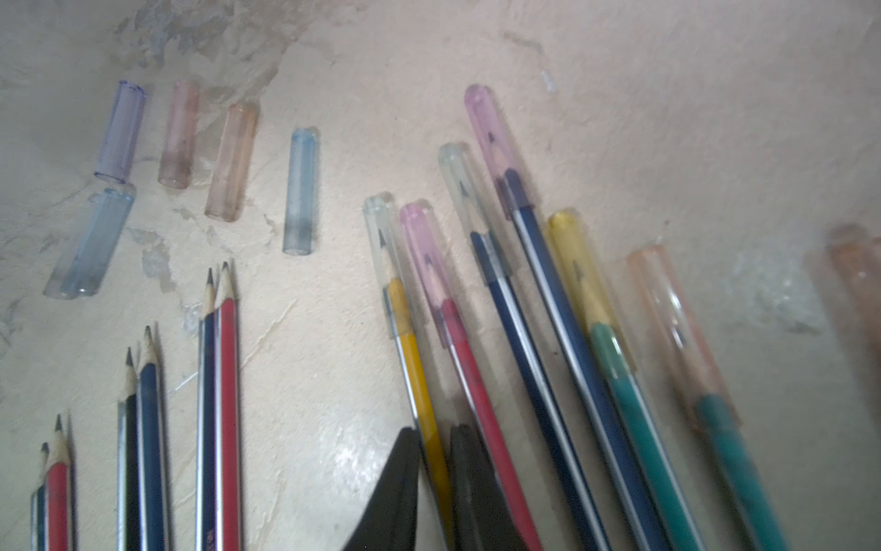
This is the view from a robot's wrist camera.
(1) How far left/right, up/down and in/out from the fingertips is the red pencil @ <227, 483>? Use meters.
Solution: left by 0.074 m, down by 0.023 m and forward by 0.004 m
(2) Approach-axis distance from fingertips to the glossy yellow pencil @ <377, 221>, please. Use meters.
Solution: 0.051 m
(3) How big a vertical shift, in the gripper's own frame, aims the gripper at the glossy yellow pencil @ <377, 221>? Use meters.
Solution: up by 0.052 m
